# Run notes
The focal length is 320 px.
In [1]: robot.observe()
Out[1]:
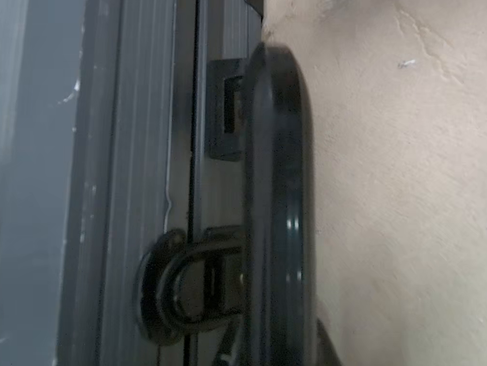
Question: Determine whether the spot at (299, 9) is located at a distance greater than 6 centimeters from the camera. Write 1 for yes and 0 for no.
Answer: 1

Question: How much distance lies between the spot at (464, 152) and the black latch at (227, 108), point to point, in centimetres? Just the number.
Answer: 8.1

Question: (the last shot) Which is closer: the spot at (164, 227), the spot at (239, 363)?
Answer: spot at (239, 363)

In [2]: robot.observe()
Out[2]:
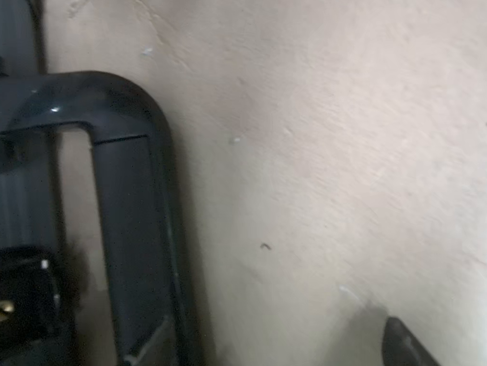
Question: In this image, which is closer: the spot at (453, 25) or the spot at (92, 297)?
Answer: spot at (453, 25)

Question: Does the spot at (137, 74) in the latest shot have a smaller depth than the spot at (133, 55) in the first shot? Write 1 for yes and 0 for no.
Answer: 0

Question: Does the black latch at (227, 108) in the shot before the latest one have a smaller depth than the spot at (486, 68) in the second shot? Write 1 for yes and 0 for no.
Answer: 0

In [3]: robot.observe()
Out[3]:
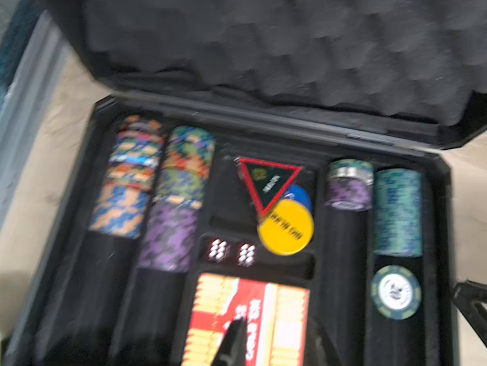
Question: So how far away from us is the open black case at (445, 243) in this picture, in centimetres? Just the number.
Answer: 25.8

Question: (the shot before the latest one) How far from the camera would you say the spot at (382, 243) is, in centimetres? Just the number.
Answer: 9.6

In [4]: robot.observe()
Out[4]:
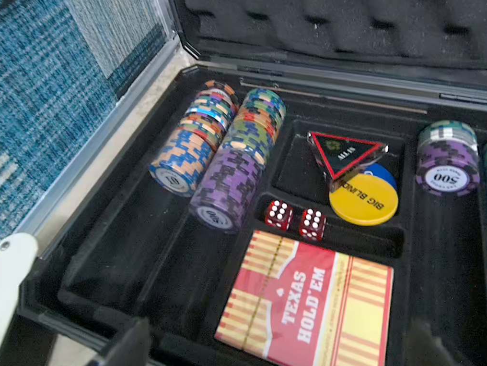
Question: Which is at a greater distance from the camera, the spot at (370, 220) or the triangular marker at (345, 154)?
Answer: triangular marker at (345, 154)

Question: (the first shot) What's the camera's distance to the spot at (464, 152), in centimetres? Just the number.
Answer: 9.9

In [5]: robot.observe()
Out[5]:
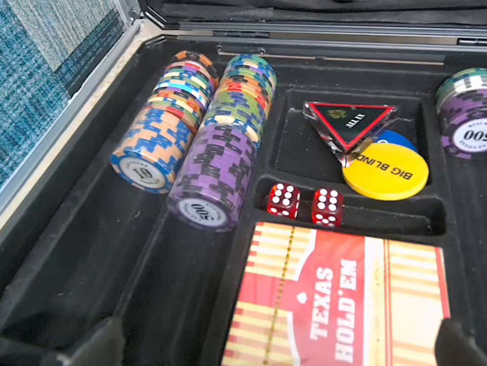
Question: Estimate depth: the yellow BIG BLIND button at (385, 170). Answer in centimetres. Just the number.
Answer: 17.2

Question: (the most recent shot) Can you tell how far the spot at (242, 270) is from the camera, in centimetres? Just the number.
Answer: 16.1

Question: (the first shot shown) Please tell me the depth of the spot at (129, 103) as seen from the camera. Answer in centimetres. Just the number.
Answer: 9.4

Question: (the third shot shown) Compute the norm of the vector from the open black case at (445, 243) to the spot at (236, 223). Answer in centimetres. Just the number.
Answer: 17.9

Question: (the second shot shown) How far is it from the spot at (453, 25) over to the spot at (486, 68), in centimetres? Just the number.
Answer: 1.5

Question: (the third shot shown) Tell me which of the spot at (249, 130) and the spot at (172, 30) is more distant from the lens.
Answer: spot at (249, 130)

